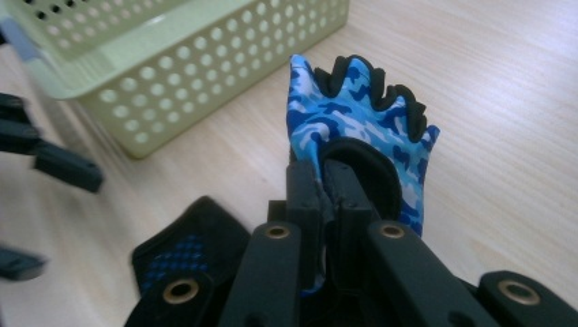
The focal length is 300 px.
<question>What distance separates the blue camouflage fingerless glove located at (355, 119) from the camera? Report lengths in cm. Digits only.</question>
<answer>12.7</answer>
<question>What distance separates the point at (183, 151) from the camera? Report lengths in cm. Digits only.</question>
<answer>25.4</answer>
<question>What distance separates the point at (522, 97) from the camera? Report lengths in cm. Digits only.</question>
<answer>25.1</answer>
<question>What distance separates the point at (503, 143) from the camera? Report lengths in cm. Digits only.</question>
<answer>22.9</answer>
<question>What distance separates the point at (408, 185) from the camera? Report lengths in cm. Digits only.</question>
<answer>12.9</answer>
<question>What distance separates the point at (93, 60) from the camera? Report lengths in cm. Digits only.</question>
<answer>33.5</answer>
